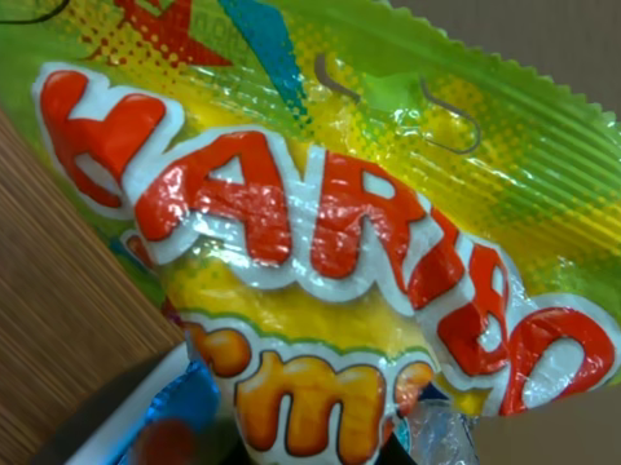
* **distance camera to the spot at (481, 196):** 9.2 cm
* **the spot at (401, 142) depth (from camera):** 9.1 cm
* **camera proximity the spot at (245, 97) vs the spot at (38, 322):** the spot at (245, 97)
* **the spot at (298, 371) camera distance:** 6.0 cm
* **the spot at (371, 432) range from camera:** 6.2 cm
